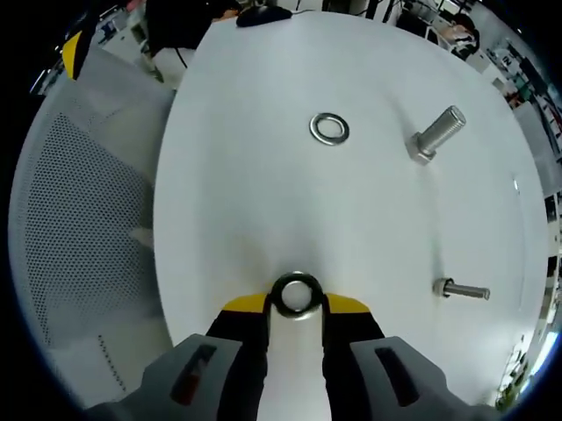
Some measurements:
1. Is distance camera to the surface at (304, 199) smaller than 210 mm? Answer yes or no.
yes
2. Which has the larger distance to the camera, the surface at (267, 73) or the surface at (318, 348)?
the surface at (267, 73)
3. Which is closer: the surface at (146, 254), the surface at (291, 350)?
the surface at (291, 350)
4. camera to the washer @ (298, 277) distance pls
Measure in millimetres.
117 mm
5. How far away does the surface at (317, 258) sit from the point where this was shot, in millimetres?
121 mm
